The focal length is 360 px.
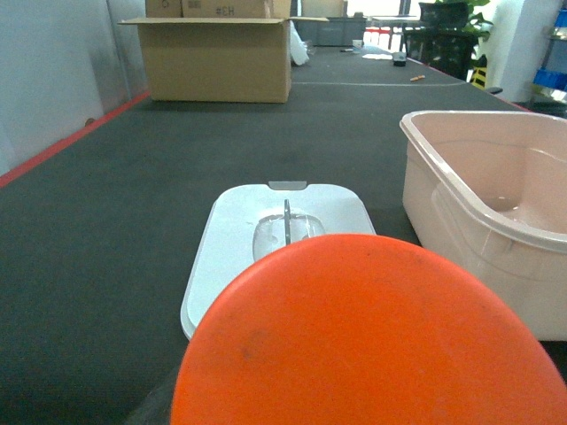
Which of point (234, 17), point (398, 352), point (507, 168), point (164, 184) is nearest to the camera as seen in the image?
point (398, 352)

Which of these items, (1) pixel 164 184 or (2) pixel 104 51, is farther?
(2) pixel 104 51

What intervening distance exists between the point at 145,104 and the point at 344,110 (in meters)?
0.65

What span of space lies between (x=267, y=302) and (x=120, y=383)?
1.012 ft

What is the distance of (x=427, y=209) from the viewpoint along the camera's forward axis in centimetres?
43.3

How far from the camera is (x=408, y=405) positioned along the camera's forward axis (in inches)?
2.56

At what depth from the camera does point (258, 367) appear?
7.0cm

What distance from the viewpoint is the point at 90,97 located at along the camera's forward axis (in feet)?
3.32

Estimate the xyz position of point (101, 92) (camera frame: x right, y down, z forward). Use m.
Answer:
(-0.569, -0.385, 1.067)

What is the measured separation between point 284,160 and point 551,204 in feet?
1.55

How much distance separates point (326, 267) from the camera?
3.32 inches

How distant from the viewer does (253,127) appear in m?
0.94

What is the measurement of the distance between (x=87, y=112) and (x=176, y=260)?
76.2 cm

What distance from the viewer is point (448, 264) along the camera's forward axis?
0.09m

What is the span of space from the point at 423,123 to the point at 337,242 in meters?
0.48

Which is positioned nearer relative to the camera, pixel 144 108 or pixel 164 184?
pixel 164 184

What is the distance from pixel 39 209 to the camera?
577 millimetres

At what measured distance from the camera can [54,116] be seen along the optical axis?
2.829 feet

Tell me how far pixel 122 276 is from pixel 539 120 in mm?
595

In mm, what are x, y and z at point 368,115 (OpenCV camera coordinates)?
(227, -311, 1056)

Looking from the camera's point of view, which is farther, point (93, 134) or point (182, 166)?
point (93, 134)

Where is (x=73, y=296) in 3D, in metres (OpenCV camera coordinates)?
(-0.247, 0.086, 0.404)

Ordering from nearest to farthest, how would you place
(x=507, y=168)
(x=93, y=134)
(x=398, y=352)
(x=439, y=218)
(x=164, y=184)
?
(x=398, y=352) < (x=439, y=218) < (x=507, y=168) < (x=164, y=184) < (x=93, y=134)
